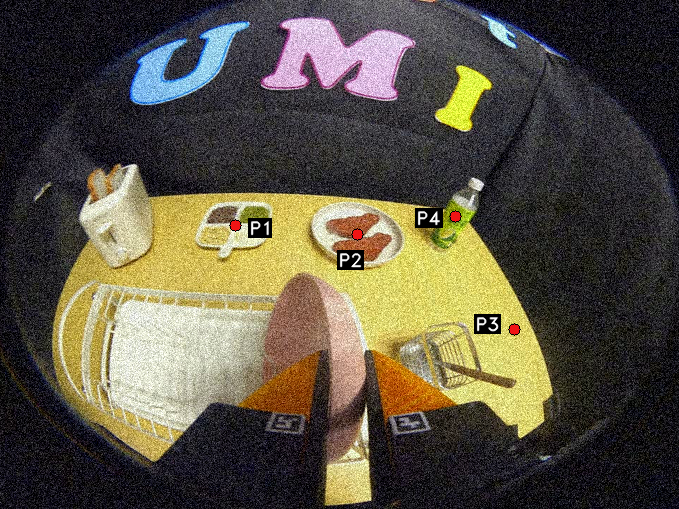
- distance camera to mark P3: 0.37m
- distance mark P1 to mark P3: 0.64m
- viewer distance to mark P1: 0.43m
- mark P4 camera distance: 0.44m
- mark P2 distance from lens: 0.47m
